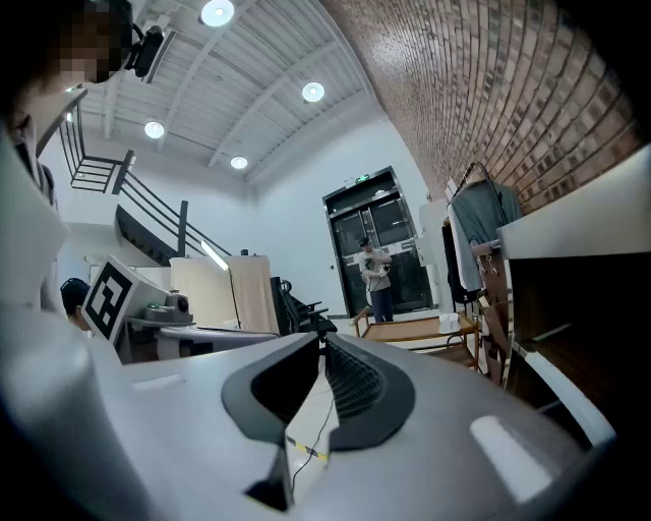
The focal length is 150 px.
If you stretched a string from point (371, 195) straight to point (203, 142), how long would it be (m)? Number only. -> 5.512
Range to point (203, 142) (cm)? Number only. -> 355.3
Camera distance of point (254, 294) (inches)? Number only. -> 112.3
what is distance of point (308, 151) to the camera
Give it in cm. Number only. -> 420.9
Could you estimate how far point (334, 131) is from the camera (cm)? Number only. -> 378.6
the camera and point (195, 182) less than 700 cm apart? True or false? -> True.
